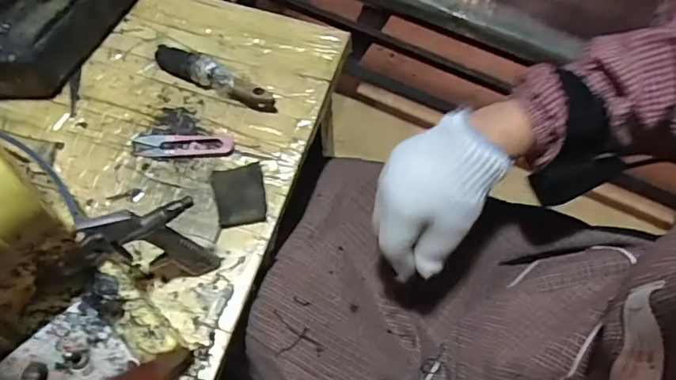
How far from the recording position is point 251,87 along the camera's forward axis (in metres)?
0.561

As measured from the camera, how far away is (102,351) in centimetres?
39.0

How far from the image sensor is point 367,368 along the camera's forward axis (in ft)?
1.539

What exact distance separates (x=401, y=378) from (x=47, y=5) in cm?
56.1

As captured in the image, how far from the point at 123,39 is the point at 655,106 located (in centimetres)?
53.1

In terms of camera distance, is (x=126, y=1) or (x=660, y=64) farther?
(x=126, y=1)

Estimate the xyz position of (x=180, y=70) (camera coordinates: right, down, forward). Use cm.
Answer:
(-17.1, -13.0, 58.0)

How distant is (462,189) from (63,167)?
15.25 inches

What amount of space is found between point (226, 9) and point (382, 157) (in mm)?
616

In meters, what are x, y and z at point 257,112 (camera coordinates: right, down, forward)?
(-0.085, -0.081, 0.567)

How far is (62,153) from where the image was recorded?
53.9 cm

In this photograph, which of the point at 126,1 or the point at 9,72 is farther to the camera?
the point at 126,1

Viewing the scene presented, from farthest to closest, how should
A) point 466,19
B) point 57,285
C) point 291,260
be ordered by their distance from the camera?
point 466,19, point 291,260, point 57,285

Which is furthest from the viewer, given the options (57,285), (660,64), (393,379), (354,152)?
(354,152)

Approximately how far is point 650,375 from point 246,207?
358 mm

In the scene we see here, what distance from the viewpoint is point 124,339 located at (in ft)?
1.336

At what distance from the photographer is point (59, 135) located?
546 mm

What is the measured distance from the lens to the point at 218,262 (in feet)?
1.605

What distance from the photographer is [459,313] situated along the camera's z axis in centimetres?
51.9

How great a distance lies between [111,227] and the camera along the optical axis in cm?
40.4

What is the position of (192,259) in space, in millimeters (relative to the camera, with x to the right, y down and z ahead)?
(-126, 60, 468)

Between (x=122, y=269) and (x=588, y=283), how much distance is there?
37.7 centimetres

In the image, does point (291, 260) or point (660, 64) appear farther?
point (291, 260)
